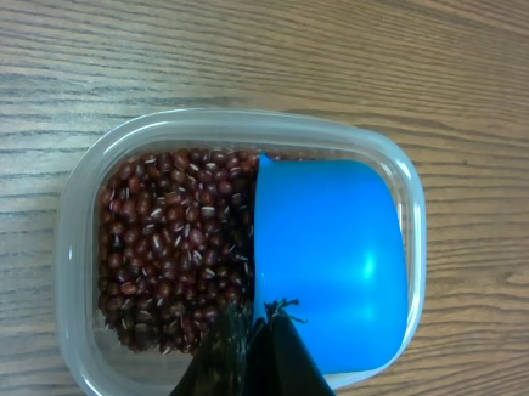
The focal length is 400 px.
Along the gripper's forward direction, how far do the fingertips have left to the bowl located at (124, 378)? Answer: 3.0 centimetres
does the gripper's pointing line pass within 5 centimetres of the bowl located at (124, 378)
True or false? Answer: false
